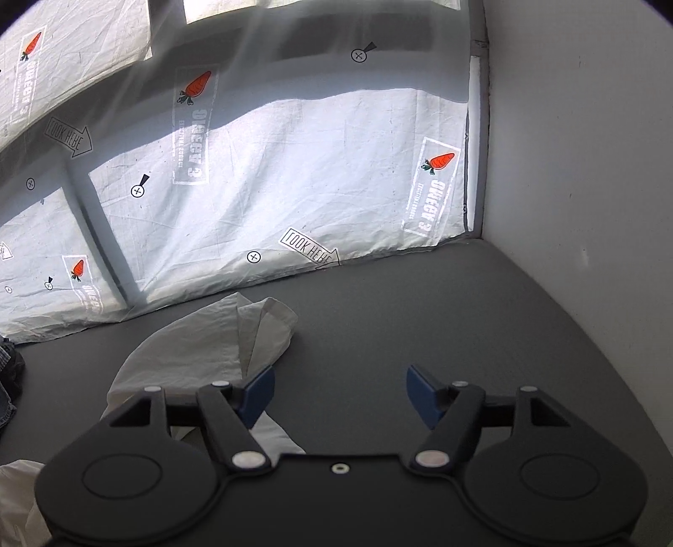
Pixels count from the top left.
> Between the spot at 540,84 and the white wall at pixel 589,168, how far is it?
6.8 inches
> The spot at 460,297 to the spot at 337,374, how far?
10.6 inches
> How far from the camera would you say the spot at 460,297 is?
21.7 inches
> How far back from the lens is the spot at 311,450?
14.1 inches
> Judge whether the spot at 322,156 lies more than 10 inches away from the camera. Write 1 for yes and 0 for no.
1
> Give the depth of the white wall at pixel 589,168 relative to the camera.
13.3 inches
> How much farther than the spot at 520,402 is the spot at 337,374 from the camera?
14.8 inches
> I'm trying to tell which is farther from the camera, the spot at 540,84 or the spot at 414,256.
The spot at 414,256
